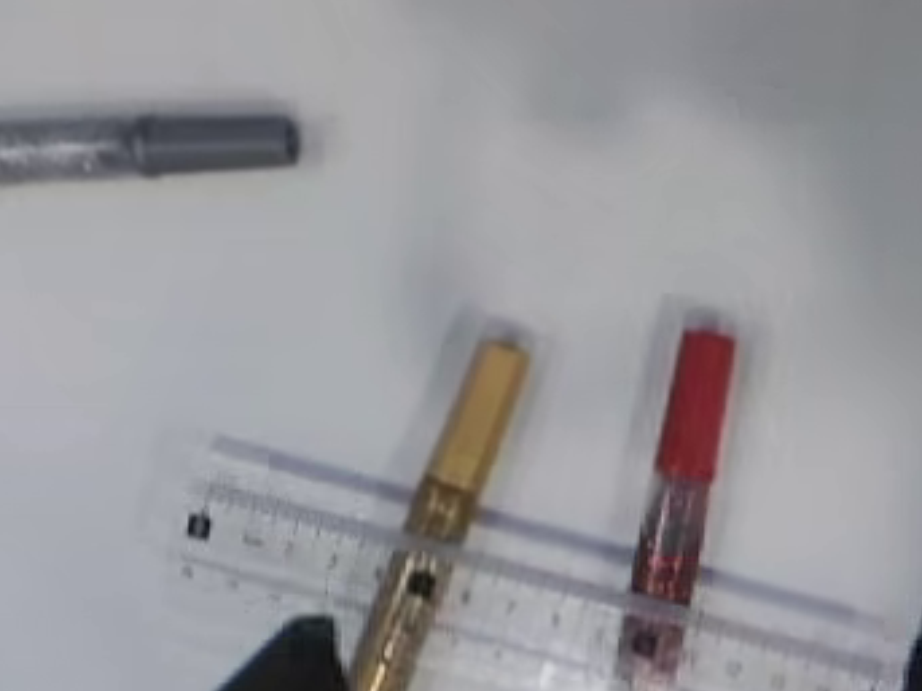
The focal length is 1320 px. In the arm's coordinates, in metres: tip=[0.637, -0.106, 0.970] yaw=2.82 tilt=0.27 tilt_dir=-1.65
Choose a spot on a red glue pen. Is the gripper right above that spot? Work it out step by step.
Red glue pen: pixel (692, 410)
Spot straight below the gripper: (655, 356)
Offset right in the picture ≈ 0.008 m
Offset up in the picture ≈ -0.010 m
Picture right, in the arm's axes = (cos(yaw), sin(yaw)) = (cos(2.82), sin(2.82)) = (-0.949, 0.316)
Picture up, in the arm's axes = (-sin(yaw), cos(yaw)) = (-0.316, -0.949)
Move = offset right × picture right + offset up × picture up = 0.008 × (-0.949, 0.316) + (-0.010) × (-0.316, -0.949) = (-0.004, 0.012) m
Target = tip + move = (0.637, -0.106) + (-0.004, 0.012) = (0.633, -0.094) m
Length of the move = √((-0.004)² + 0.012²) = 0.013 m
Lined up (within 0.02 m)? 0.013 < 0.02, so yes
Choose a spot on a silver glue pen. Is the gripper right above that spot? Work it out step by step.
Silver glue pen: pixel (22, 149)
Spot straight below the gripper: (655, 356)
Offset right in the picture ≈ -0.139 m
Offset up in the picture ≈ 0.046 m
Picture right, in the arm's axes = (cos(yaw), sin(yaw)) = (cos(2.82), sin(2.82)) = (-0.949, 0.316)
Picture up, in the arm's axes = (-sin(yaw), cos(yaw)) = (-0.316, -0.949)
Move = offset right × picture right + offset up × picture up = -0.139 × (-0.949, 0.316) + 0.046 × (-0.316, -0.949) = (0.117, -0.088) m
Target = tip + move = (0.637, -0.106) + (0.117, -0.088) = (0.754, -0.194) m
Length of the move = √(0.117² + (-0.088)²) = 0.146 m
Lined up (within 0.02 m)? 0.146 ≥ 0.02, so no
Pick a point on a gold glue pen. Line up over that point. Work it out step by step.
Gold glue pen: pixel (431, 531)
Spot straight below the gripper: (655, 356)
Offset right in the picture ≈ -0.050 m
Offset up in the picture ≈ -0.038 m
Picture right, in the arm's axes = (cos(yaw), sin(yaw)) = (cos(2.82), sin(2.82)) = (-0.949, 0.316)
Picture up, in the arm's axes = (-sin(yaw), cos(yaw)) = (-0.316, -0.949)
Move = offset right × picture right + offset up × picture up = -0.050 × (-0.949, 0.316) + (-0.038) × (-0.316, -0.949) = (0.059, 0.020) m
Target = tip + move = (0.637, -0.106) + (0.059, 0.020) = (0.696, -0.086) m
Length of the move = √(0.059² + 0.020²) = 0.062 m
Lined up before moving (within 0.02 m)? 0.062 ≥ 0.02, so no
